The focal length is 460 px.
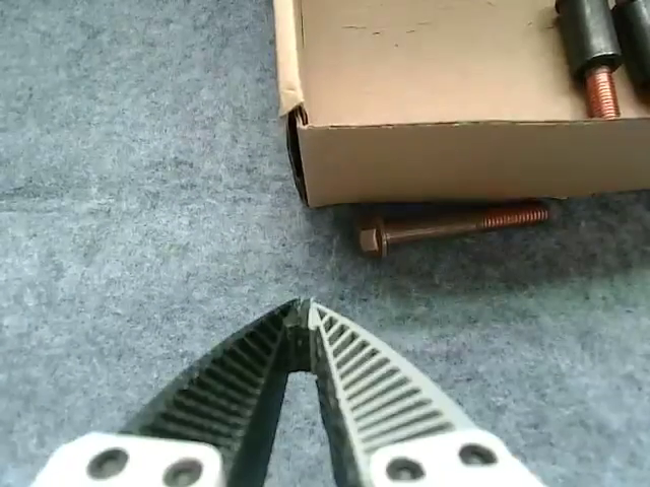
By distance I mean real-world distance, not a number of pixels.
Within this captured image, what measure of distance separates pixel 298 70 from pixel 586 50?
0.115 m

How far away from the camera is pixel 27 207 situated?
6.43 inches

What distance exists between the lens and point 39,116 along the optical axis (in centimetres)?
17.3

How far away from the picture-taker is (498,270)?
0.529 feet

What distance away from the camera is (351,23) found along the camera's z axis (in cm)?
18.1

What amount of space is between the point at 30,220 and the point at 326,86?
0.381 feet

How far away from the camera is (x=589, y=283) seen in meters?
0.162

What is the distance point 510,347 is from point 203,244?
11.0 centimetres

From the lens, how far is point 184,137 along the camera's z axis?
0.558ft

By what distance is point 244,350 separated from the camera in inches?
4.13

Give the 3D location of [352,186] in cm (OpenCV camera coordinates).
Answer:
(1.1, -1.6, 14.4)

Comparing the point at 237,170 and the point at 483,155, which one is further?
the point at 237,170

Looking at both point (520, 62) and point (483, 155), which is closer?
point (483, 155)

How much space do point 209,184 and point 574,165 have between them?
0.119 meters

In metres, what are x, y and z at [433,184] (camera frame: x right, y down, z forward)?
(0.037, -0.017, 0.146)

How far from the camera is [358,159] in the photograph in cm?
12.7

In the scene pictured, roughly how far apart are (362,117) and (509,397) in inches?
4.30

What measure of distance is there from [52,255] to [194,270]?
49 mm

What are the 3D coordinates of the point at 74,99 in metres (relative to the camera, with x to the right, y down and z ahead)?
(-0.092, -0.052, 0.175)

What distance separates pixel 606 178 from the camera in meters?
0.151
